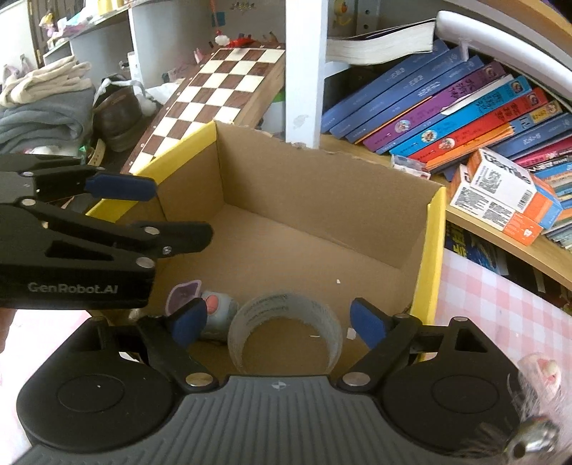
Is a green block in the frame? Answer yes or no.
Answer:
No
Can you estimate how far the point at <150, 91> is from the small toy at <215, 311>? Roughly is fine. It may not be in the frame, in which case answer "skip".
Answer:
About 0.46 meters
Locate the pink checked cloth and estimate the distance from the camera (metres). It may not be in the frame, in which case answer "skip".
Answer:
<500, 307>, 0.23 meters
